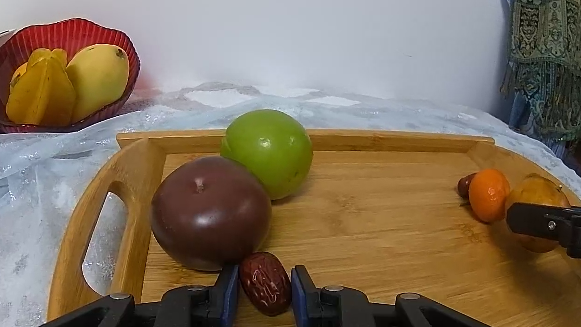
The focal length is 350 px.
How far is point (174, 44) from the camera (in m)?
0.511
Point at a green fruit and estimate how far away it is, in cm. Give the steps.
Location: (267, 142)
Edges: (236, 118), (304, 178)
Size in the image = √((304 - 236)² + (178 - 118)²) = 91 px
True size ≈ 5.8 cm
Distance = focal length · true size / size in the image = 350 · 5.8 / 91 = 22.3 cm
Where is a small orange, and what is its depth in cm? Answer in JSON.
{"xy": [489, 190], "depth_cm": 21.6}
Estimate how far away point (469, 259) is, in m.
0.196
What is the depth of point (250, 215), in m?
0.172
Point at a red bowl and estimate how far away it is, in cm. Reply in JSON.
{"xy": [71, 35], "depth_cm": 40.6}
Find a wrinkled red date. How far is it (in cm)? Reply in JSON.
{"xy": [264, 281], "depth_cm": 15.2}
